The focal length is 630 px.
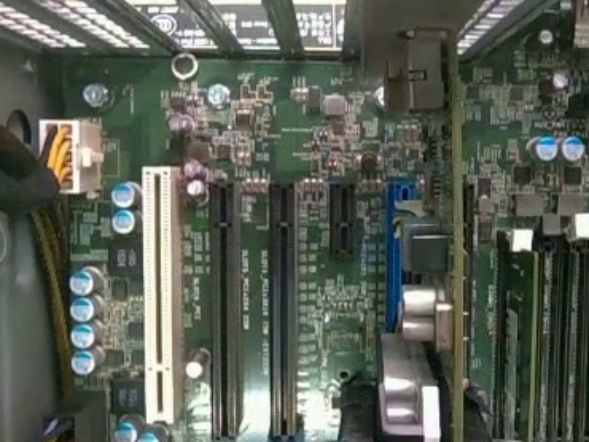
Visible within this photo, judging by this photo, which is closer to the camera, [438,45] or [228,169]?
[438,45]

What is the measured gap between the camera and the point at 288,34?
0.185 m

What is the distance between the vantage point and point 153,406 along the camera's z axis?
217 millimetres

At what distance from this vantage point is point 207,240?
225mm

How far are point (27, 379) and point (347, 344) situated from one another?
0.106 metres

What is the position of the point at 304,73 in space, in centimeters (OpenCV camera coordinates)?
(0.4, -5.1, 21.9)

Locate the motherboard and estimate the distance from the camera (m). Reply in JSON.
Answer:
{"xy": [296, 137], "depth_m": 0.221}

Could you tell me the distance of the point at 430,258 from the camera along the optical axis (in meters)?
0.131

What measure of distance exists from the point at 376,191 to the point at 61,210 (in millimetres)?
107

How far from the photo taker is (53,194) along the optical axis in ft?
0.602

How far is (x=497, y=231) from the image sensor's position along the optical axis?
21.8cm

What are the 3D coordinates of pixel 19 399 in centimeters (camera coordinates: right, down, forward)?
(-8.6, 5.7, 21.0)

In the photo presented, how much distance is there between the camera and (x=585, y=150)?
214mm

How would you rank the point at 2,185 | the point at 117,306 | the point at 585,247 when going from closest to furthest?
the point at 2,185 → the point at 585,247 → the point at 117,306

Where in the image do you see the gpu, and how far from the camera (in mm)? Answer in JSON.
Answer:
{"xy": [409, 417], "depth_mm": 115}

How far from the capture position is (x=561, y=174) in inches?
8.48

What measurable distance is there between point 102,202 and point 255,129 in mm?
59

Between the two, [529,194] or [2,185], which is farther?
[529,194]

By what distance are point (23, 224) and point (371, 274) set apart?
4.58 inches
